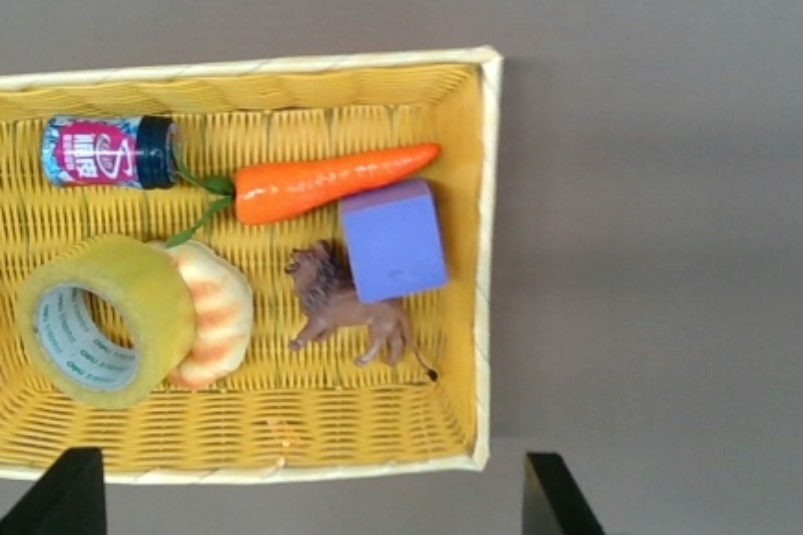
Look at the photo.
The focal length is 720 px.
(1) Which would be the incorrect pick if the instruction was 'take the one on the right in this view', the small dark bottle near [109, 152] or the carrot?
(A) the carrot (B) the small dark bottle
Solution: B
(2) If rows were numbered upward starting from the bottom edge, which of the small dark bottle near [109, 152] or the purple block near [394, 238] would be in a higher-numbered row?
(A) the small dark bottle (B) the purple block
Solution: A
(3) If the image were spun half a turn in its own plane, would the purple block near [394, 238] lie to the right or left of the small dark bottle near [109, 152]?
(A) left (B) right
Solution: A
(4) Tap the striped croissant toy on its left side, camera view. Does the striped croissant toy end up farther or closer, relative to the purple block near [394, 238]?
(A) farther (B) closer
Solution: B
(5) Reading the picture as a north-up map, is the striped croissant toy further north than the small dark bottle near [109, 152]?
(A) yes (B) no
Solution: B
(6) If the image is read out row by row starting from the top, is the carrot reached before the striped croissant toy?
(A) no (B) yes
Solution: B
